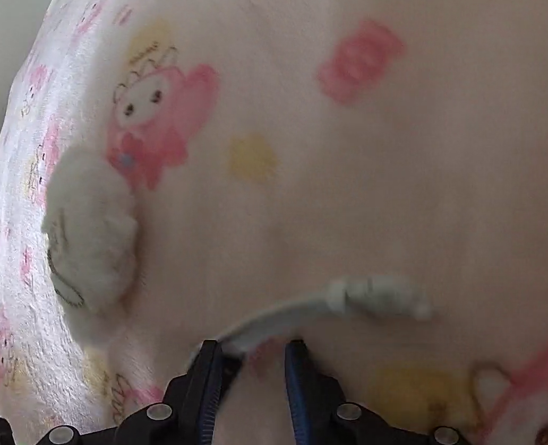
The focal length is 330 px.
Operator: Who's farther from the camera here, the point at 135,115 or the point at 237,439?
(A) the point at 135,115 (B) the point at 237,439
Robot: A
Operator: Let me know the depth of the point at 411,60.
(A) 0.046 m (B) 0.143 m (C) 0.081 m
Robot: C
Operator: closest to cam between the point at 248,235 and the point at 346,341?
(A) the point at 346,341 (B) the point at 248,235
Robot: A
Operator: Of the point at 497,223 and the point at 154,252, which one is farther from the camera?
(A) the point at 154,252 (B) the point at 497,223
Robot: A
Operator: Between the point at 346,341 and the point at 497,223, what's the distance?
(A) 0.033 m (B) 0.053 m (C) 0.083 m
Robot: B
